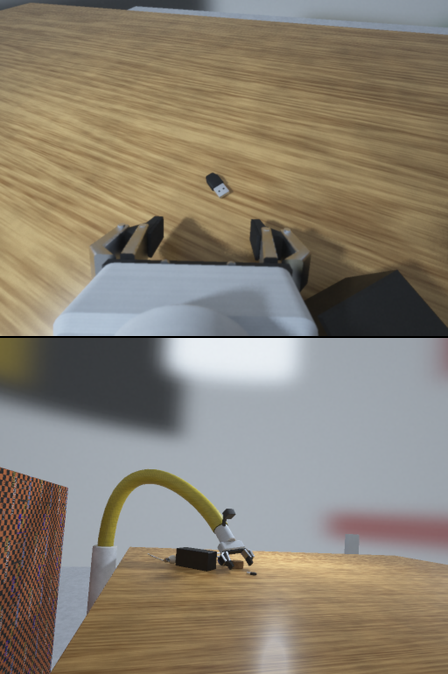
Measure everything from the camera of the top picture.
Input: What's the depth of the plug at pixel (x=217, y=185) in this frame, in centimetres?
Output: 18.4 centimetres
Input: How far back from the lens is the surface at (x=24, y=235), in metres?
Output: 0.169 metres
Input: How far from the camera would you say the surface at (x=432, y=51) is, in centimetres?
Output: 35.6 centimetres
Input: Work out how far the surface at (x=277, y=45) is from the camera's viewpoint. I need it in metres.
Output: 0.403 metres
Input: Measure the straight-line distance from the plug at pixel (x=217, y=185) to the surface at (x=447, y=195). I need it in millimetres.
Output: 229 millimetres
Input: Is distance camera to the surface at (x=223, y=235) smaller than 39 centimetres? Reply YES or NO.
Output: YES
